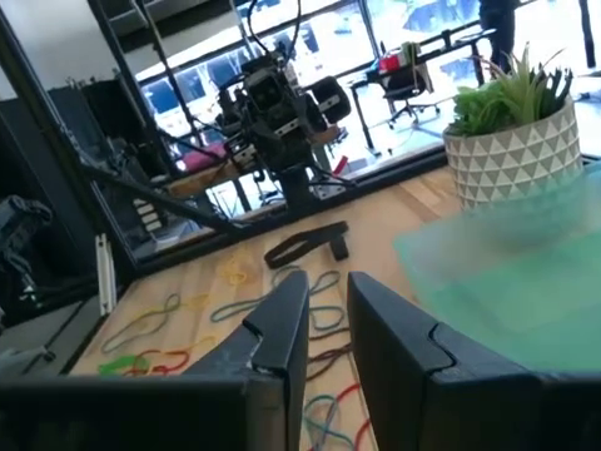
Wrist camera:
Relative to the camera, the spot at pixel (477,40) sits at a depth of 14.0ft.
The estimated depth of the spot at pixel (88,83) from the camera is 12.1ft.
The camera sees the spot at pixel (215,177) at a depth of 5.7ft.
Out of the spot at pixel (364,23) and the spot at pixel (149,159), the one further from the camera is the spot at pixel (364,23).
Seen from the camera, the spot at pixel (575,298) lies at a depth of 1.1ft.
